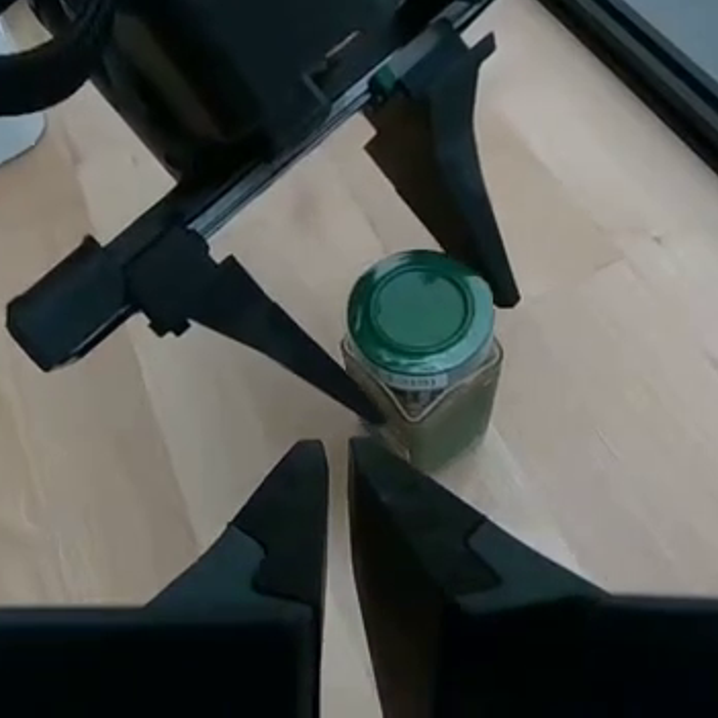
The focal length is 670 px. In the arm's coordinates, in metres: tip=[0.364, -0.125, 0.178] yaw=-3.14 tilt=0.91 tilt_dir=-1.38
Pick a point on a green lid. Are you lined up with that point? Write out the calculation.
Green lid: pixel (420, 311)
Where the gripper would land if lowered straight down: (399, 625)
Error right in the image ≈ 0.020 m
Error up in the image ≈ 0.073 m
Image right, in the arm's axes = (cos(yaw), sin(yaw)) = (cos(-3.14), sin(-3.14)) = (-1.000, -0.002)
Image up, in the arm's axes = (-sin(yaw), cos(yaw)) = (0.002, -1.000)
Move = error right × image right + error up × image up = 0.020 × (-1.000, -0.002) + 0.073 × (0.002, -1.000) = (-0.020, -0.073) m
New position = tip + move = (0.364, -0.125) + (-0.020, -0.073) = (0.344, -0.198) m
Distance to move = √((-0.020)² + (-0.073)²) = 0.076 m
Lined up (within 0.02 m)? 0.076 ≥ 0.02, so no
